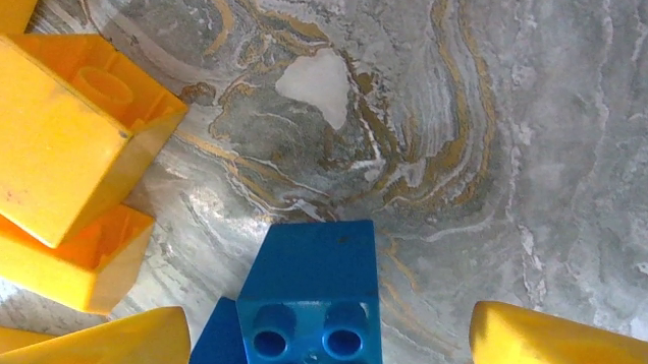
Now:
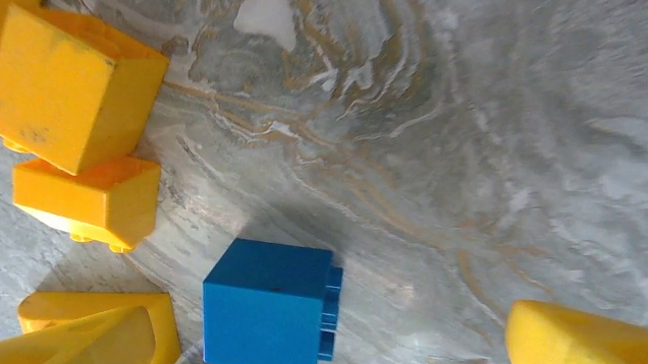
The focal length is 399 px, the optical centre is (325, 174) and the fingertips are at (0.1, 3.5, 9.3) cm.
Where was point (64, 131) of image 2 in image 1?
[49, 198]
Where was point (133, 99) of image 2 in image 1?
[140, 158]
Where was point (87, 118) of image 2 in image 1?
[82, 190]
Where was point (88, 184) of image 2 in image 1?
[69, 259]
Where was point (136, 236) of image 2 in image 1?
[114, 301]
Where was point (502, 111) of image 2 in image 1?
[552, 238]
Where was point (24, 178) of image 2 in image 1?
out of view
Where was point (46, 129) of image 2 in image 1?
[25, 191]
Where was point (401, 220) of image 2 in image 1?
[417, 322]
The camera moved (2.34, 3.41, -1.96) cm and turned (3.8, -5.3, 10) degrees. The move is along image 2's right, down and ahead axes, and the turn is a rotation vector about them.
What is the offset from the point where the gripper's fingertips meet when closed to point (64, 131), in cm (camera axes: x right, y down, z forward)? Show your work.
In image 1: (49, 198)
Lens distortion: small
With the camera's turn undone = (49, 198) rotated by (-3.8, 5.3, -10) degrees = (108, 265)
Disparity in y = 265 − 131 = 134 px
Pixels from centre = 265 − 174 = 91 px
Depth = (focal length × move down − pixels from centre × move ahead) ÷ disparity = (399 × 3.41 − 91 × (-1.96)) ÷ 134 = (1360.59 − (-178.36)) ÷ 134 = 1538.95 ÷ 134 = 11.5 cm
Right of the camera = (x − centre x) × depth ÷ focal length = (64 − 325) × 11.5 ÷ 399 = -7.5 cm
Down from the camera = (y − centre y) × depth ÷ focal length = (131 − 174) × 11.5 ÷ 399 = -1.2 cm
From the fingertips = (right, down, depth) − fingertips = (-7.5, -1.2, 11.5) − (0.1, 3.5, 9.3) = (-7.6, -4.7, 2.2) cm
Between the fingers? no
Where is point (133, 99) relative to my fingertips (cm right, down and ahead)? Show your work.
In image 1: (140, 158)
Lens distortion: small
With the camera's turn undone = (140, 158) rotated by (-3.8, 5.3, -10) degrees = (185, 213)
Disparity in y = 213 − 99 = 114 px
Pixels from centre = 213 − 174 = 39 px
Depth = (focal length × move down − pixels from centre × move ahead) ÷ disparity = (399 × 3.41 − 39 × (-1.96)) ÷ 114 = (1360.59 − (-76.44)) ÷ 114 = 1437.03 ÷ 114 = 12.6 cm
Right of the camera = (x − centre x) × depth ÷ focal length = (133 − 325) × 12.6 ÷ 399 = -6.1 cm
Down from the camera = (y − centre y) × depth ÷ focal length = (99 − 174) × 12.6 ÷ 399 = -2.4 cm
From the fingertips = (right, down, depth) − fingertips = (-6.1, -2.4, 12.6) − (0.1, 3.5, 9.3) = (-6.2, -5.9, 3.3) cm
Between the fingers? no
